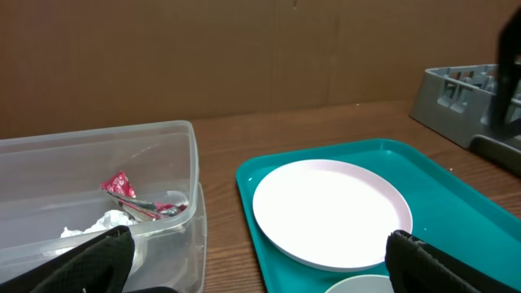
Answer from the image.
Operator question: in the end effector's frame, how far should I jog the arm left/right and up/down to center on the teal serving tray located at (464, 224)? right by 24.7 centimetres; down by 15.1 centimetres
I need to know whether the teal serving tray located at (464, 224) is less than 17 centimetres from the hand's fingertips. no
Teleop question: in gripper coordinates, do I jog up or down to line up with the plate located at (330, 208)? down
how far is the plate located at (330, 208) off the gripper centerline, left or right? right by 8.9 centimetres
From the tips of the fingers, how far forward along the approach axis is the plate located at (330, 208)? 19.9 centimetres
